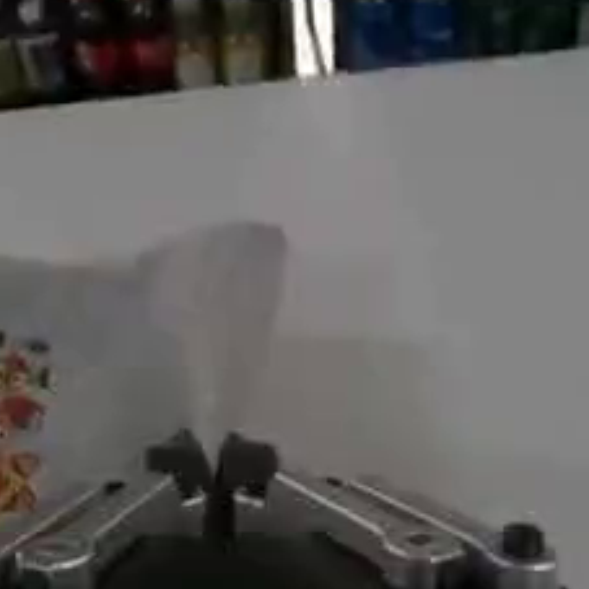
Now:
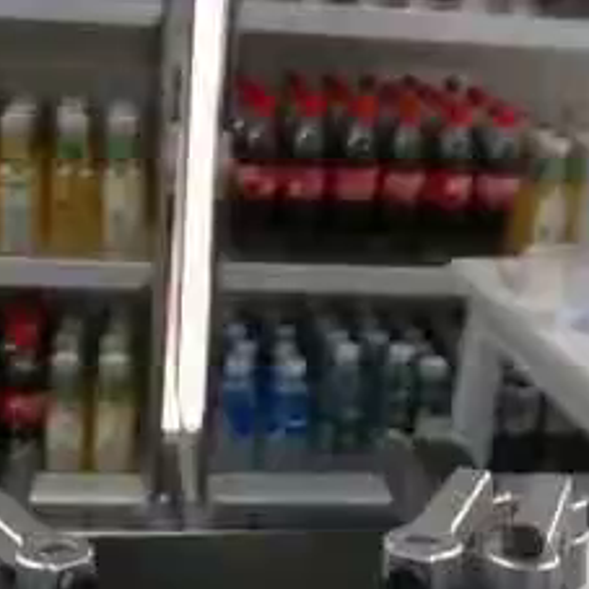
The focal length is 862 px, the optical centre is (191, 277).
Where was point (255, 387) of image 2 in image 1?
[392, 0]
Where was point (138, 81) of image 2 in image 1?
out of view
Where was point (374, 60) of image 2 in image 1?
out of view
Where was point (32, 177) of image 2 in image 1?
out of view
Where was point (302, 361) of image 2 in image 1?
out of view
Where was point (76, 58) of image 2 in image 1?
out of view
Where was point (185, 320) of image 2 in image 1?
out of view
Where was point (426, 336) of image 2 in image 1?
out of view
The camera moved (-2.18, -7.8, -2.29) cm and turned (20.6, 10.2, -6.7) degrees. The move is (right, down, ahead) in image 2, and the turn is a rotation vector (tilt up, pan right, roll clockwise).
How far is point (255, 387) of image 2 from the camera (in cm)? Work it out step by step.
Match in image 1: (392, 0)
Lens distortion: small
With the camera's turn undone = (392, 0) rotated by (-20.6, -10.2, 6.7) degrees = (240, 337)
Parallax in y = 337 - 387 = -50 px
Pixels from centre = 337 - 277 = 60 px
Depth = (focal length * move down - pixels from centre * move ahead) / parallax = (862 * (-7.8) - 60 * (-2.29)) / (-50) = (-6723.6 - (-137.4)) / (-50) = -6586.2 / (-50) = 131.7 cm
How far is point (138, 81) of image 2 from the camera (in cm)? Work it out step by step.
Match in image 1: out of view, so can't triangulate
Depth by eye ~ 150.6 cm
